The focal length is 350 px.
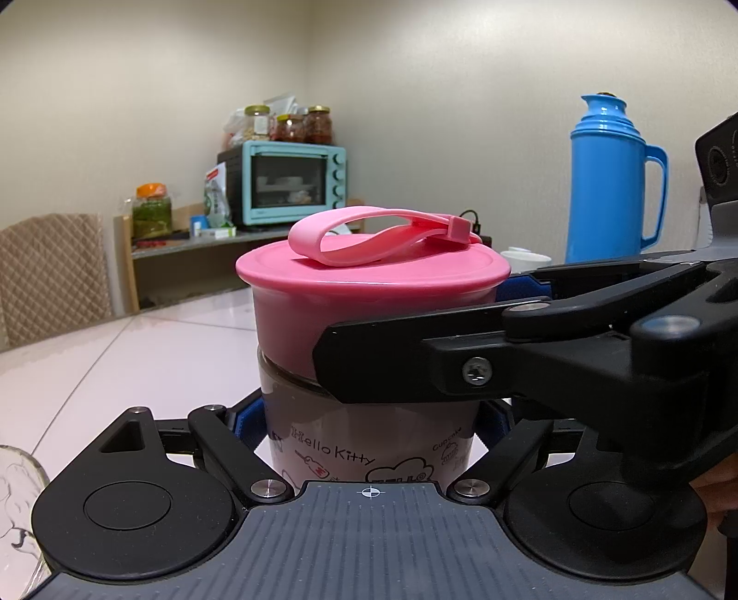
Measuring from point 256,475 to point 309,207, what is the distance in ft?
4.136

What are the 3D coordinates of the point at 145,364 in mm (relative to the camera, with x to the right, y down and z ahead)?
(-241, 65, 311)

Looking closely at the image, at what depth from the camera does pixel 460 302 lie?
81 millimetres

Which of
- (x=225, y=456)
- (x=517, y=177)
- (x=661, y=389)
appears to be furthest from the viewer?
(x=517, y=177)

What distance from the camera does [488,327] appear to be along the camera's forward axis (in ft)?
0.224

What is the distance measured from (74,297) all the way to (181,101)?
0.811m

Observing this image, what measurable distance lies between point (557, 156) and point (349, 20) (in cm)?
107.1

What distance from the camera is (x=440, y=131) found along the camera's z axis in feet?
3.346

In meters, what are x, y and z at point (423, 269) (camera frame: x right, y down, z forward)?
(0.014, -0.009, 0.090)

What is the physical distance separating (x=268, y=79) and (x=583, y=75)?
1.233 m

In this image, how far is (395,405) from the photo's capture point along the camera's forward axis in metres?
0.085

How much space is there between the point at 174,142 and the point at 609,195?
1.322 m

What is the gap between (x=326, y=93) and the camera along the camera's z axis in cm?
129.1

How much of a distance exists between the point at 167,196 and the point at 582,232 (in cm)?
116.9

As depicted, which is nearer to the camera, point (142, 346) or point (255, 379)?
point (255, 379)

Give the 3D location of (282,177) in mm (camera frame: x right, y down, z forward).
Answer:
(-310, -451, 1142)

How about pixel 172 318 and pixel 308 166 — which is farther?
pixel 308 166

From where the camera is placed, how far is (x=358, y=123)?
1.223 metres

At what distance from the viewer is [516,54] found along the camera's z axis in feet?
2.533

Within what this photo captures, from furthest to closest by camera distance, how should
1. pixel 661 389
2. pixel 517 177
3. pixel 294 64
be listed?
pixel 294 64
pixel 517 177
pixel 661 389

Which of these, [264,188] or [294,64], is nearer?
[264,188]

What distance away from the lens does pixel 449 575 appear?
3.9cm

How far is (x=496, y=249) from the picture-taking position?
3.281 feet
